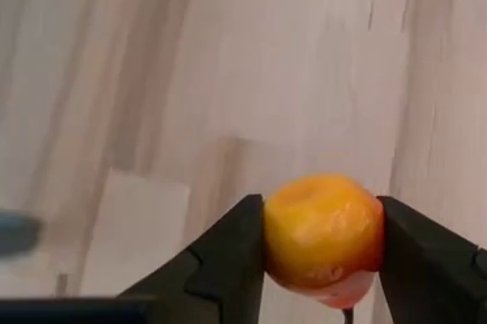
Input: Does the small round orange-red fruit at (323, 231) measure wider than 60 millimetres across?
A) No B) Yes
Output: A
